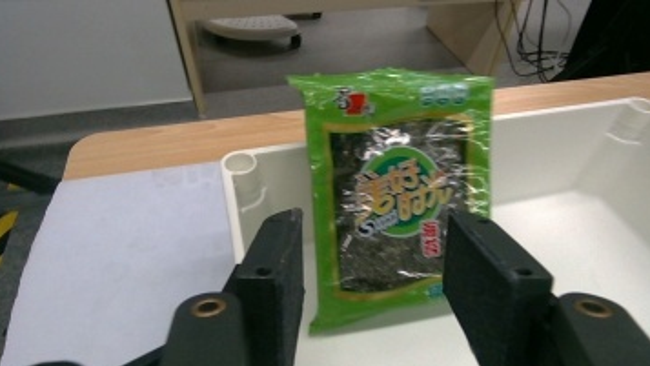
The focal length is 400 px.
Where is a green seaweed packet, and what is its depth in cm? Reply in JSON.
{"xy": [397, 192], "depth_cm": 22.0}
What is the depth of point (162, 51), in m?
1.205
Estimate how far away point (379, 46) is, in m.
1.803
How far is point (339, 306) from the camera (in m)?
0.219
